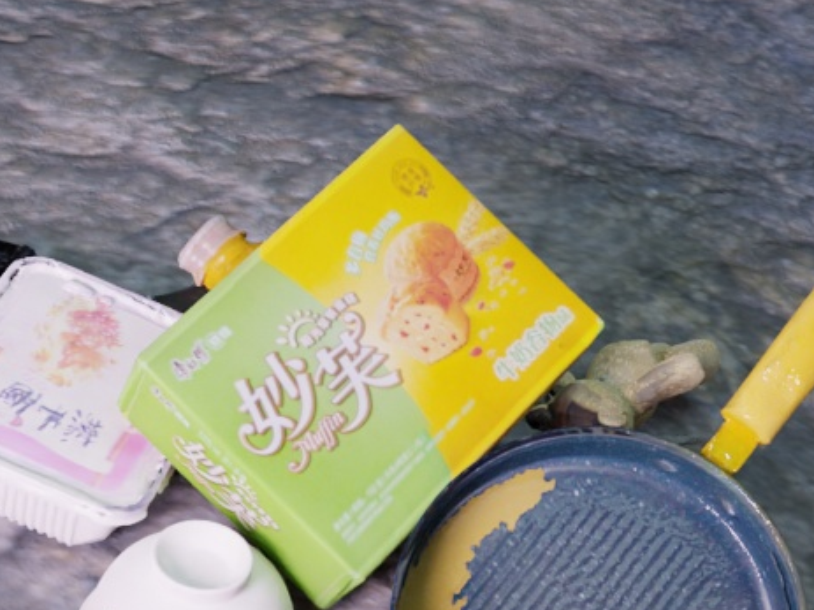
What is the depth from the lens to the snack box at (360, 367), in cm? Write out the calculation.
Edges: (501, 220), (219, 511)
True span parallel to the image plane ≈ 21.1 cm
Span in pixels = sqrt((501 - 219)^2 + (511 - 220)^2) = 405 px
Focal length ≈ 1610 px
Distance = focal length * true span / span in pixels = 1610 * 21.1 / 405 = 83.9 cm
